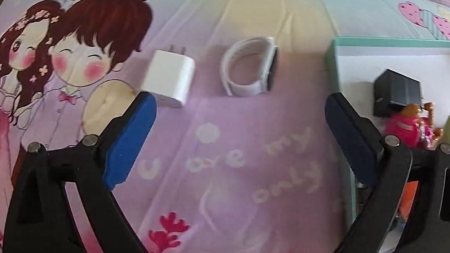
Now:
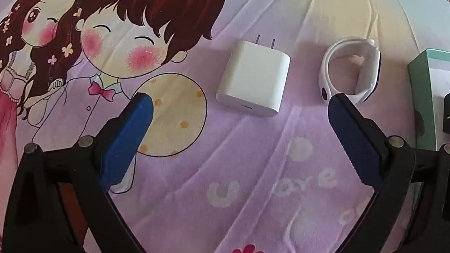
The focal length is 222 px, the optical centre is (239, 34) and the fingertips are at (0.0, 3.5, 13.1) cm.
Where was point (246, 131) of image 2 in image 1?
[165, 120]
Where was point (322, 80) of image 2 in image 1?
[222, 75]
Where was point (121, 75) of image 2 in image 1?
[80, 84]
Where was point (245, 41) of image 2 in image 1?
[158, 51]
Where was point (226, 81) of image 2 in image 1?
[142, 80]
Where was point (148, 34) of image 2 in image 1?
[97, 53]
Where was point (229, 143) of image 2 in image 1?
[153, 130]
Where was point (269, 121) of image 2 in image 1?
[182, 112]
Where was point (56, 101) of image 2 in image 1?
[37, 108]
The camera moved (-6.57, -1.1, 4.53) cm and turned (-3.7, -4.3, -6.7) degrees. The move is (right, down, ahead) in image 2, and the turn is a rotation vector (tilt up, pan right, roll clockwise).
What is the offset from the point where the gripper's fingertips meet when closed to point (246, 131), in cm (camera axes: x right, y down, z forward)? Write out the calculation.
Match in image 1: (165, 120)
Lens distortion: too large to triangulate
Depth by eye ~ 14.5 cm
Right of the camera ~ 0.5 cm
Down from the camera ~ 6.8 cm
From the fingertips = (right, down, depth) - fingertips = (0.5, 6.8, 14.5) - (0.0, 3.5, 13.1) = (0.5, 3.3, 1.4) cm
Between the fingers? no
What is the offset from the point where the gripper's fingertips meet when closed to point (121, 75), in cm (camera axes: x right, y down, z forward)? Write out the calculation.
Match in image 1: (80, 84)
Lens distortion: too large to triangulate
Depth by eye ~ 15.9 cm
Right of the camera ~ -9.5 cm
Down from the camera ~ 3.3 cm
From the fingertips = (right, down, depth) - fingertips = (-9.5, 3.3, 15.9) - (0.0, 3.5, 13.1) = (-9.5, -0.2, 2.8) cm
Between the fingers? no
